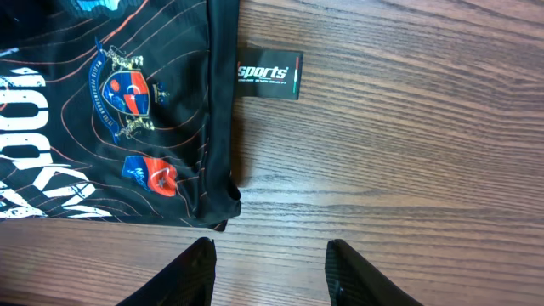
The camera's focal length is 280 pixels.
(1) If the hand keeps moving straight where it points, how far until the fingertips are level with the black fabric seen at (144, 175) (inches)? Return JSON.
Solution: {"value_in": 3.5}
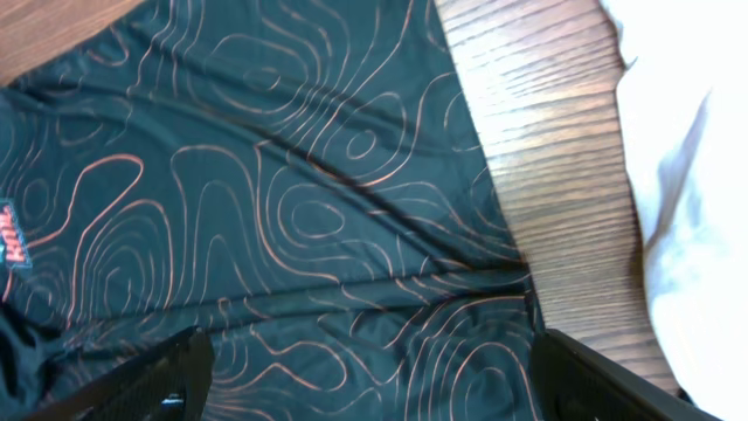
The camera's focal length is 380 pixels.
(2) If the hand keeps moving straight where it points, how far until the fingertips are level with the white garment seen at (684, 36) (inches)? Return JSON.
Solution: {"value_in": 6.5}
